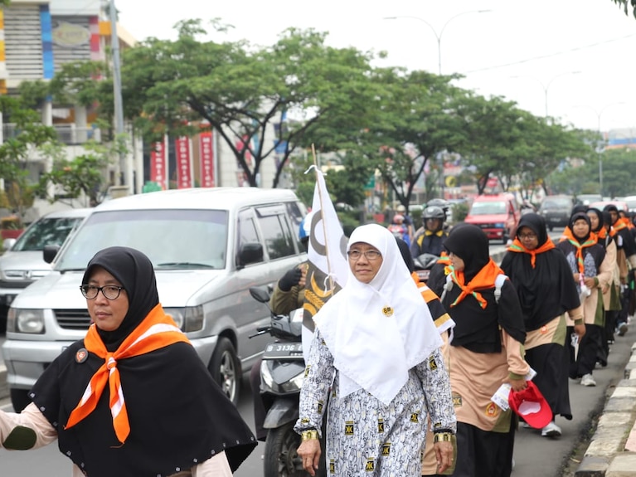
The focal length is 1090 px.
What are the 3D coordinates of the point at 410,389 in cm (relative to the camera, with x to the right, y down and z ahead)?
(37, 61, 436)

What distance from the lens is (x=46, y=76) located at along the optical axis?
53547 millimetres

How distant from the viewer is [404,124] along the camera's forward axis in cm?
3653

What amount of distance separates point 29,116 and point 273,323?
22688 millimetres

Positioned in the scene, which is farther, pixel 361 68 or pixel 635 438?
pixel 361 68

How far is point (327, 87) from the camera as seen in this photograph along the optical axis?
27375mm

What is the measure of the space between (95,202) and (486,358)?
76.6 feet

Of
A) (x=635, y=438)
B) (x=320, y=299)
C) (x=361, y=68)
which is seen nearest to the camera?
(x=320, y=299)

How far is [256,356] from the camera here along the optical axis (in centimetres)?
952

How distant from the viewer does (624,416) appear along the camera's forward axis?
8.28m

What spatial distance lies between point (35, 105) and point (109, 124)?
1981 cm

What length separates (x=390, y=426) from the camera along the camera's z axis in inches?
168

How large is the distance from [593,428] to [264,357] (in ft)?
11.7

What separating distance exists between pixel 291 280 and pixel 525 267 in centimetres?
185

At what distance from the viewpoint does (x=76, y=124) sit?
54799mm

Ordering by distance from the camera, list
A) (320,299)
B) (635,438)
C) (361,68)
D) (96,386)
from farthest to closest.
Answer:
1. (361,68)
2. (635,438)
3. (320,299)
4. (96,386)

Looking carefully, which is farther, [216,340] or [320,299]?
[216,340]

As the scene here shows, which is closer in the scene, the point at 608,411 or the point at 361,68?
the point at 608,411

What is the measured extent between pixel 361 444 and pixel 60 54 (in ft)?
175

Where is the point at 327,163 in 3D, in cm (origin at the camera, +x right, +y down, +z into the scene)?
(34, -284, 4081)

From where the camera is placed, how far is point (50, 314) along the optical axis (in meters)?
8.66

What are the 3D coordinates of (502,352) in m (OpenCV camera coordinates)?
(1.05, 0.65, 6.21)

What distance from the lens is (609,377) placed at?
11144 mm
